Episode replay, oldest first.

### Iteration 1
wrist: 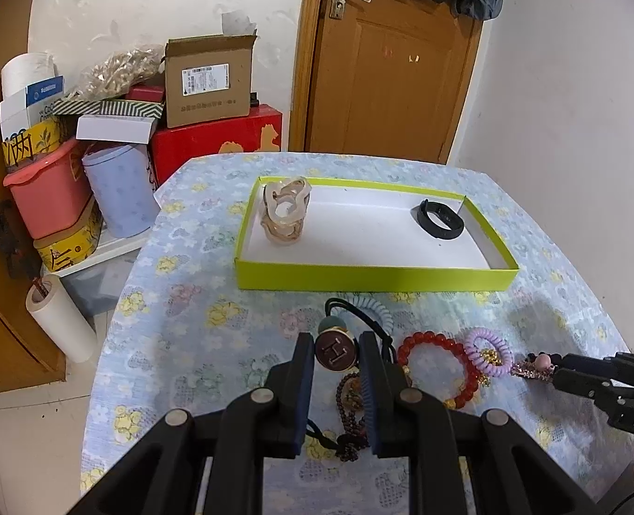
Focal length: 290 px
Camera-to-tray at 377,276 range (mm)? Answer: 234 mm or so.
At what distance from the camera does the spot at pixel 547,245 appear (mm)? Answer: Estimated at 347 mm.
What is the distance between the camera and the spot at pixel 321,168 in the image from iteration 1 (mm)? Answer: Its depth is about 436 mm.

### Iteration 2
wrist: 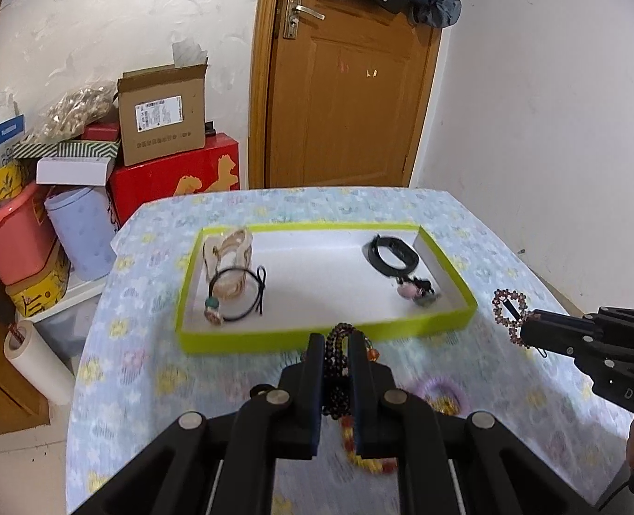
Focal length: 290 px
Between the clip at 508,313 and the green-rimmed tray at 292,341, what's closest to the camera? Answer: The clip is closer.

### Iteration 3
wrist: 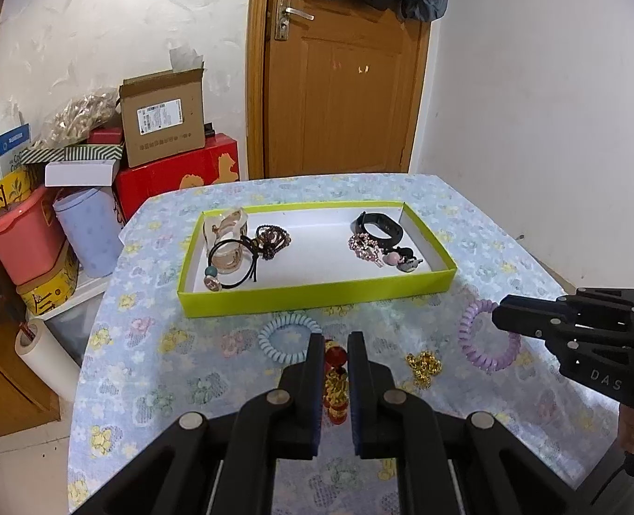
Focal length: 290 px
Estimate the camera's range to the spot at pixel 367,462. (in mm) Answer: It's roughly 156 mm from the lens.
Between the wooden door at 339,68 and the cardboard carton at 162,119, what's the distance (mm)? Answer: They're about 706 mm apart.
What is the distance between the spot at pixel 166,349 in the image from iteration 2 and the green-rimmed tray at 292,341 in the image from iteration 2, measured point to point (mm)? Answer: Close to 116 mm.
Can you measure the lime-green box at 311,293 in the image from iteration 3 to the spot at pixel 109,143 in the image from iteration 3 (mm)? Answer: I get 704 mm.

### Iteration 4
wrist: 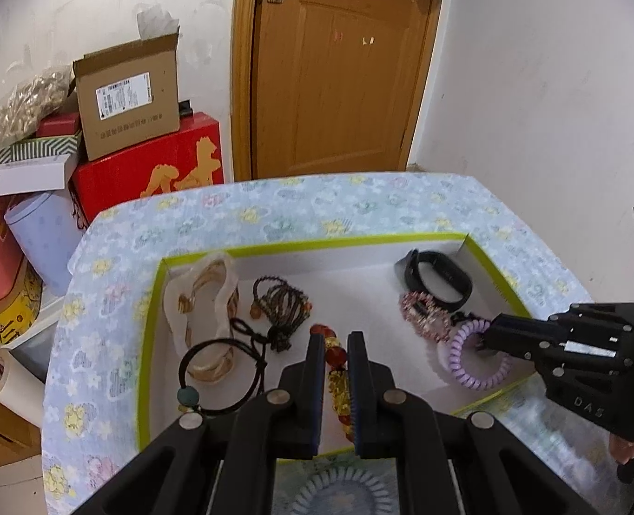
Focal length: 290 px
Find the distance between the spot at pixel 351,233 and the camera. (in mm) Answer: It's about 291 mm away.
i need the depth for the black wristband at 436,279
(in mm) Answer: I'd estimate 247 mm.
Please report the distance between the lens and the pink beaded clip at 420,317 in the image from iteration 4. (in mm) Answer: About 207 mm.
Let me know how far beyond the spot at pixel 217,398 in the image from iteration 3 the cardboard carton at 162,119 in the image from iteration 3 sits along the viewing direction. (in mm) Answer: 459 mm more distance.
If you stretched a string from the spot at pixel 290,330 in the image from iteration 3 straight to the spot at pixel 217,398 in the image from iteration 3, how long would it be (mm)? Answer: Looks like 89 mm.
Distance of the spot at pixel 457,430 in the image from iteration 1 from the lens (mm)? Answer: It's 64 mm away.
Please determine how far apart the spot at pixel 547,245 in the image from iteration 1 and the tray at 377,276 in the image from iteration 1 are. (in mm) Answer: It comes to 337 mm.
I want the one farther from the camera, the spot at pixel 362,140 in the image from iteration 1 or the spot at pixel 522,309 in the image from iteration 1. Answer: Looks like the spot at pixel 362,140 in the image from iteration 1.
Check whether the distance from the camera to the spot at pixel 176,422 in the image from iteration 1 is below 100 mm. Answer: Yes
